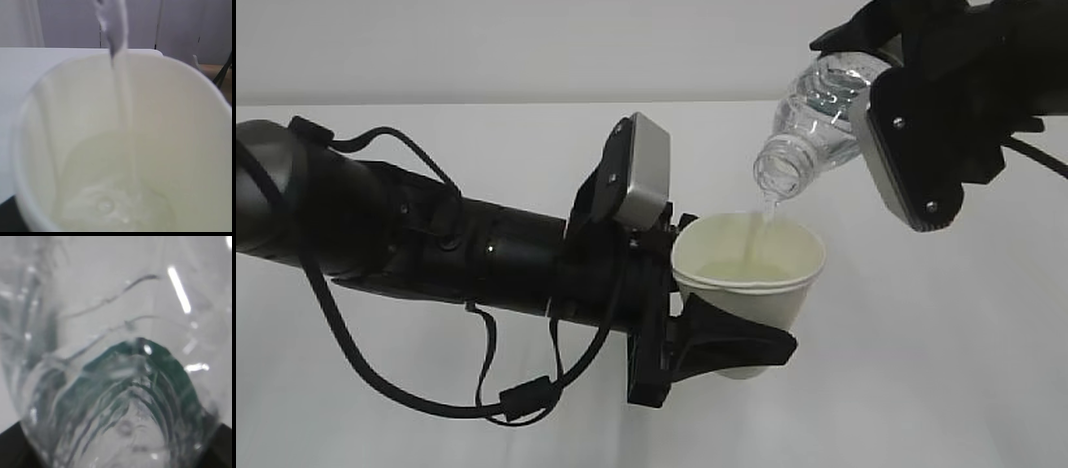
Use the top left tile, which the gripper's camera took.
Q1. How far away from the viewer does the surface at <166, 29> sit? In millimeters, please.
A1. about 1558 mm

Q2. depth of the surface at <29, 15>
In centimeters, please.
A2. about 127.0 cm

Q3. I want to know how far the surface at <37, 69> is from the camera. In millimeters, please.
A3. about 508 mm

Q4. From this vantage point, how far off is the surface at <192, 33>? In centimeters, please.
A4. about 161.7 cm

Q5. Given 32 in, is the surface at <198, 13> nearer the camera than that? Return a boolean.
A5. false

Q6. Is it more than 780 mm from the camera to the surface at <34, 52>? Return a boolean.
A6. false

